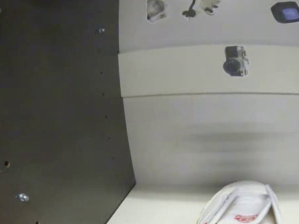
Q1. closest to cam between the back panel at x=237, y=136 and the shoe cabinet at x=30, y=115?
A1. The nearer one is the shoe cabinet.

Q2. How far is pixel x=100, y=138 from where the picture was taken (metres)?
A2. 0.272 m.

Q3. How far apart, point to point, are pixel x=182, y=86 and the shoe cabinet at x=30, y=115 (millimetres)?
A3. Around 203 mm.

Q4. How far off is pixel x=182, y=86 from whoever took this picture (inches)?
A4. Roughly 11.9 in.

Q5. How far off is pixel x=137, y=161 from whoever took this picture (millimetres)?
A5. I'd estimate 343 mm.

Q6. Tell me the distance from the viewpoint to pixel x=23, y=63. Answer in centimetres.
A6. It's roughly 16.2 cm from the lens.

